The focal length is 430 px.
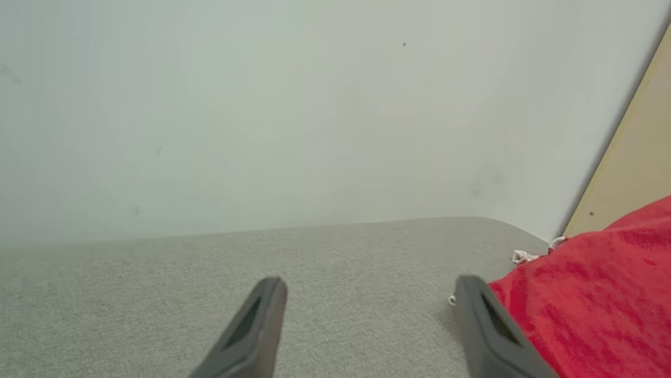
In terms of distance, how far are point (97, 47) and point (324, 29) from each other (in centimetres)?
25.2

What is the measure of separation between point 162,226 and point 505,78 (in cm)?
57.0

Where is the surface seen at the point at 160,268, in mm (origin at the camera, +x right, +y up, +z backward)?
(-135, -61, -331)

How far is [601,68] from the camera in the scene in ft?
2.598

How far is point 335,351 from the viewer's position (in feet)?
0.868

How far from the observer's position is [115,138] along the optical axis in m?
0.500

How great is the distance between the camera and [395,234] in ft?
1.515

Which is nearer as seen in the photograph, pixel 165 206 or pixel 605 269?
pixel 605 269

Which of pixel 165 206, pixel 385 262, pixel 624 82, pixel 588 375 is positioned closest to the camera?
pixel 588 375

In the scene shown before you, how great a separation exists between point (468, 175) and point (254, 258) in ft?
1.675

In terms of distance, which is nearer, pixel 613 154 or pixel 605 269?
pixel 605 269

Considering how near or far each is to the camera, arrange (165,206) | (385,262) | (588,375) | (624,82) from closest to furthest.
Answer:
(588,375)
(385,262)
(165,206)
(624,82)

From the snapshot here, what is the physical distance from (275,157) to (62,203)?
25.6 cm

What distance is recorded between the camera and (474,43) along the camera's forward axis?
2.120 ft

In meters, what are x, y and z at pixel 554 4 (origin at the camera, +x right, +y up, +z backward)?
(0.348, 0.293, -0.677)

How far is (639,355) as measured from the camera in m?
0.227

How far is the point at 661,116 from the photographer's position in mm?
833

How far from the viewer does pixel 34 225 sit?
1.648 ft

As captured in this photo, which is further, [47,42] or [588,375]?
[47,42]

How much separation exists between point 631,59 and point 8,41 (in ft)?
3.230

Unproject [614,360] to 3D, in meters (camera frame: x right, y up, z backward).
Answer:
(0.163, -0.100, -0.231)

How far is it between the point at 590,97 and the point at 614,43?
10.1 centimetres

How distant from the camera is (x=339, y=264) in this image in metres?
0.379
